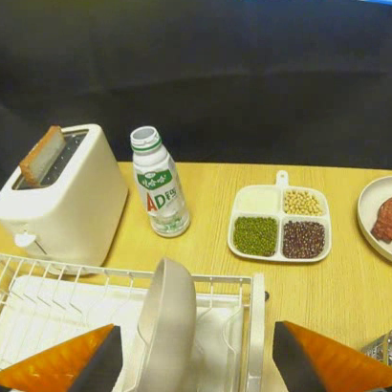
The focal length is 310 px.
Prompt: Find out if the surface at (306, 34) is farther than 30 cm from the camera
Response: Yep

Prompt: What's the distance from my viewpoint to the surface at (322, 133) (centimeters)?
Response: 62.0 cm

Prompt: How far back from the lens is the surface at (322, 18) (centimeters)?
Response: 44.4 cm

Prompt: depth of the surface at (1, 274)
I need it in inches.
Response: 18.0 in

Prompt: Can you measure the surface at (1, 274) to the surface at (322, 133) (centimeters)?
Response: 70.5 cm

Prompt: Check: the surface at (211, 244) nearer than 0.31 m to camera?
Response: Nope

